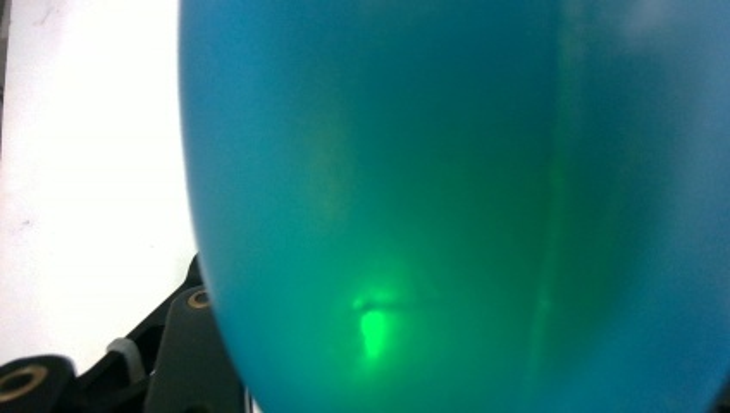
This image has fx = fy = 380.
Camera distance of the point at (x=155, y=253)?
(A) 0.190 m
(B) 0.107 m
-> (A) 0.190 m
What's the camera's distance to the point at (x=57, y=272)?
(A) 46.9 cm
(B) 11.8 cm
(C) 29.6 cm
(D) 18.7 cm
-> (D) 18.7 cm
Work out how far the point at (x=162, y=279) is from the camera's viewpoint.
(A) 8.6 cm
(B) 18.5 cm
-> (B) 18.5 cm
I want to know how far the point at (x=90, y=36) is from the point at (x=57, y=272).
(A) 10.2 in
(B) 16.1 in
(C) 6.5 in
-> (C) 6.5 in
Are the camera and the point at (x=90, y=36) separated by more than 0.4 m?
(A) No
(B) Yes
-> (A) No
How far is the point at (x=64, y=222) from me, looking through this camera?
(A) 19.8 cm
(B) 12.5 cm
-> (A) 19.8 cm
